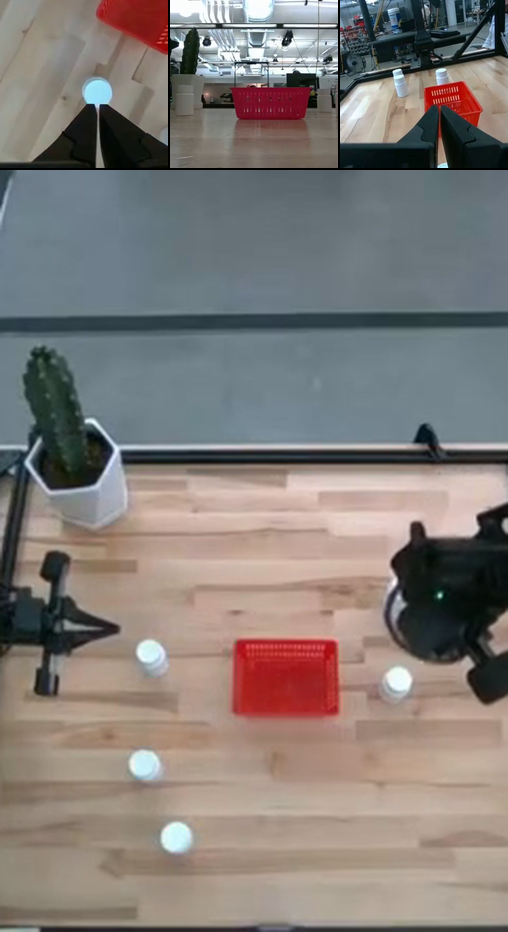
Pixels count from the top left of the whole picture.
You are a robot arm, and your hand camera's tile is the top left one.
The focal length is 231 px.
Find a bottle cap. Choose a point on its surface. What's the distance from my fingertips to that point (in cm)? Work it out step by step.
Where the fingertips would meet: pixel (102, 117), depth ≈ 10.9 cm
Bottle cap: pixel (97, 90), depth ≈ 29.6 cm
Ahead = object depth - fingertip depth = 29.6 - 10.9 = 18.7 cm
Right of the fingertips ≈ 1.2 cm
Down from the fingertips ≈ -0.3 cm
Distance = √(ahead² + right² + down²) = √(18.7² + 1.2² + (-0.3)²) = 18.7 cm
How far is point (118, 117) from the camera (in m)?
0.09
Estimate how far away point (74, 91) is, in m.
0.36
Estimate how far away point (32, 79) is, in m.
0.36
